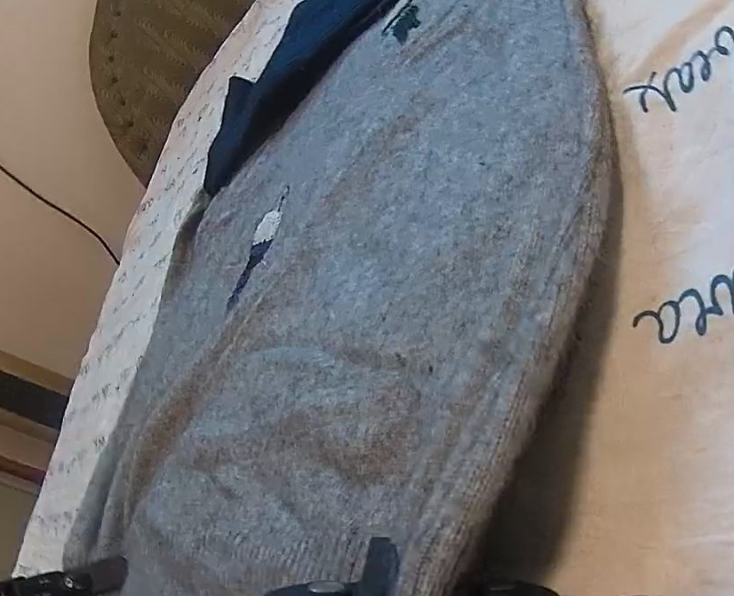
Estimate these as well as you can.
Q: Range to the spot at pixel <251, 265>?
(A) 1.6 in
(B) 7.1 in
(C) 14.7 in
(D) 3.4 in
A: C
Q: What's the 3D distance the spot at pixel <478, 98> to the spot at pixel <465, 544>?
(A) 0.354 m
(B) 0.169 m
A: B
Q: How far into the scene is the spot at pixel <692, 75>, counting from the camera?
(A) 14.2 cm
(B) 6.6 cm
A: A
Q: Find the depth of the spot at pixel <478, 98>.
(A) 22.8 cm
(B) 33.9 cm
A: A
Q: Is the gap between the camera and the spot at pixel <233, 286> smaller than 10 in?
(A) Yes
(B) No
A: B
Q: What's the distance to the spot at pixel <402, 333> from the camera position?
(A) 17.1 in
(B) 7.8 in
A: B
